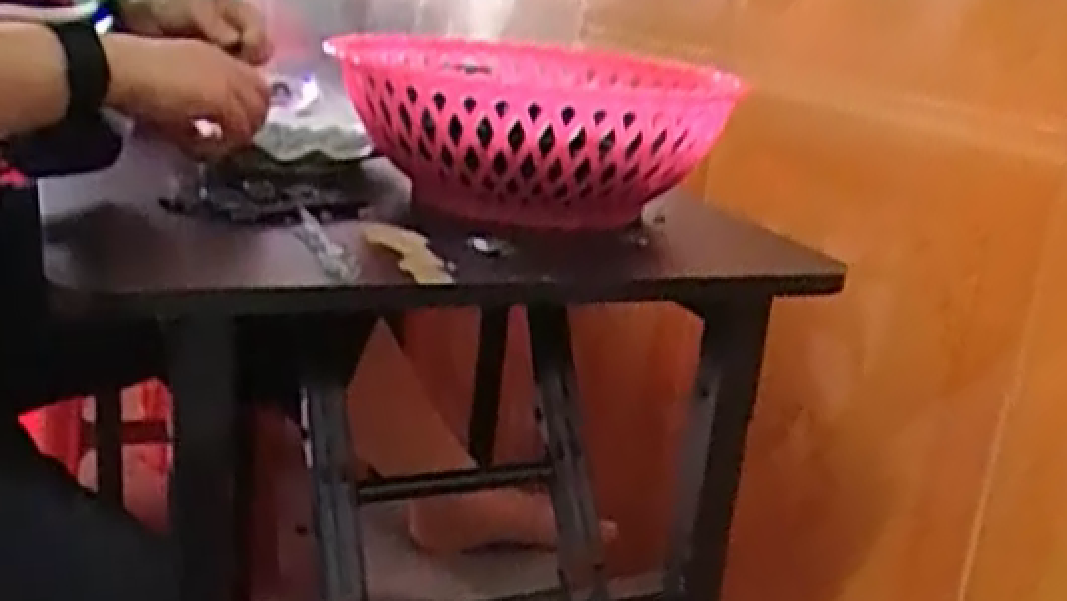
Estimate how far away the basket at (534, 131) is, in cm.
85.5
